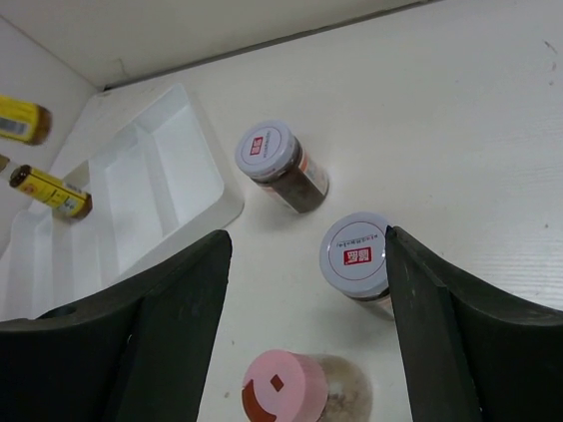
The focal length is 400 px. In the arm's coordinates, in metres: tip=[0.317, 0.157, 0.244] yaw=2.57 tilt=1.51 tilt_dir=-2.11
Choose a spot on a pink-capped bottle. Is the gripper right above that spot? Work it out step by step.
Pink-capped bottle: at (284, 389)
Going straight down, the gripper lands at: (433, 356)
Gap right in the picture ≈ -0.073 m
Gap up in the picture ≈ -0.033 m
Picture right, in the arm's axes = (cos(yaw), sin(yaw)) = (cos(2.57), sin(2.57)) = (-0.841, 0.541)
Picture up, in the arm's axes = (-sin(yaw), cos(yaw)) = (-0.541, -0.841)
Move = gap right · picture right + gap up · picture up = -0.073 · (-0.841, 0.541) + (-0.033) · (-0.541, -0.841) = (0.079, -0.012) m
New position = tip + move = (0.317, 0.157) + (0.079, -0.012) = (0.396, 0.145) m
Length of the move = √(0.079² + (-0.012)²) = 0.080 m
Lined up (within 0.02 m)? 0.080 ≥ 0.02, so no
